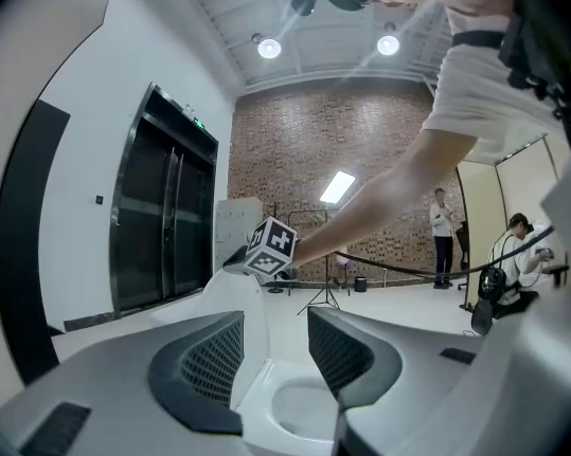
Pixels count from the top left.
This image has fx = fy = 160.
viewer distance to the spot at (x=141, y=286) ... 1.65m
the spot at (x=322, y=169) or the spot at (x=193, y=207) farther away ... the spot at (x=322, y=169)
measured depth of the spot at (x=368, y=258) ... 2.91m
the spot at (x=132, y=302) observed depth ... 1.47m
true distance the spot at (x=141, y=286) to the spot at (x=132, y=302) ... 0.25m
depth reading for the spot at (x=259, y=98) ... 3.86m
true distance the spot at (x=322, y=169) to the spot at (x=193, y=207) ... 2.75m
